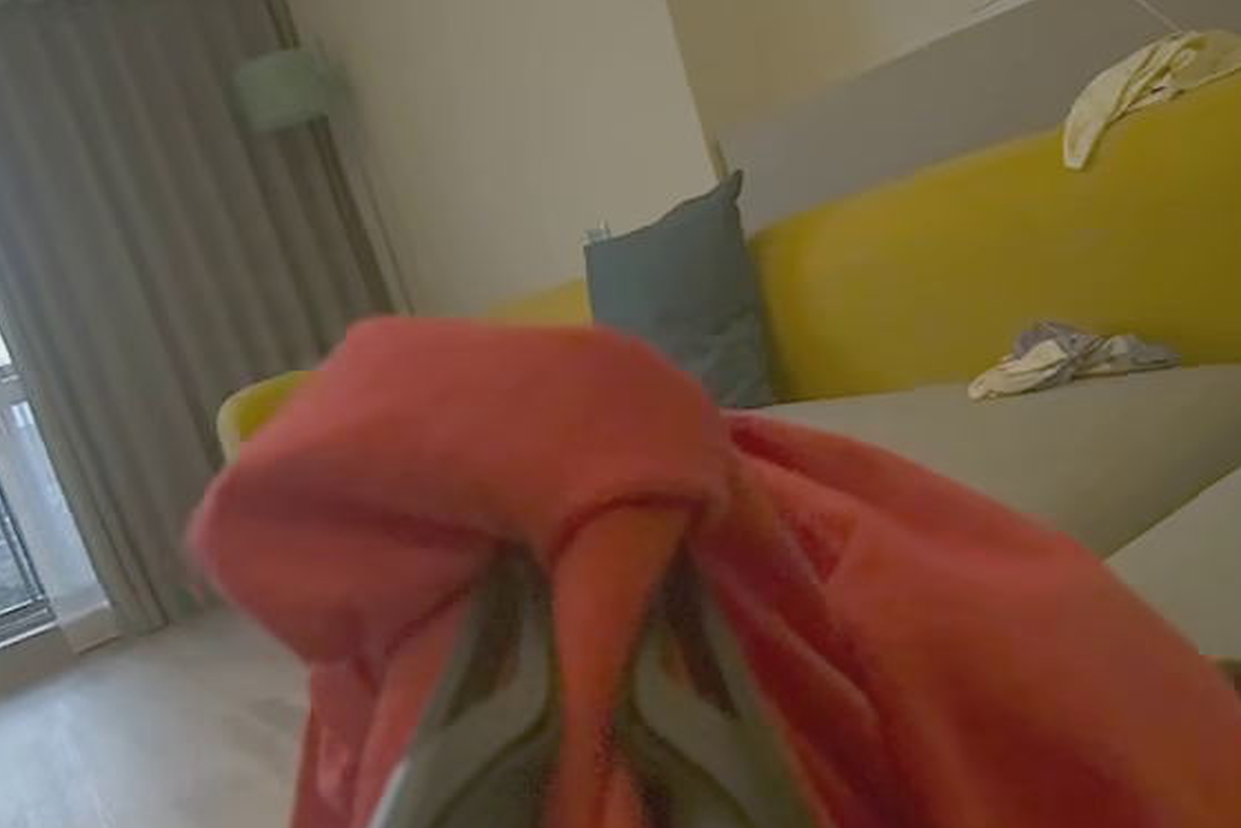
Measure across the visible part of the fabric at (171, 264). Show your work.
Physical size ≈ 119.2 cm
Edges: (2, 330), (348, 196)
Apparent size = sqrt((348 - 2)^2 + (330 - 196)^2) = 371 px
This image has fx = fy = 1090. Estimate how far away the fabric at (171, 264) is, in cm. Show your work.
Distance = focal length * physical size / apparent size = 1090 * 119.2 / 371 = 350.2 cm
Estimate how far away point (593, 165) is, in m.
2.797
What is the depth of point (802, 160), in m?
2.106
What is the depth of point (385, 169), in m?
3.696
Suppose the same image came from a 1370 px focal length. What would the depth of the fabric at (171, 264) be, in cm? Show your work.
Distance = focal length * physical size / apparent size = 1370 * 119.2 / 371 = 440.2 cm
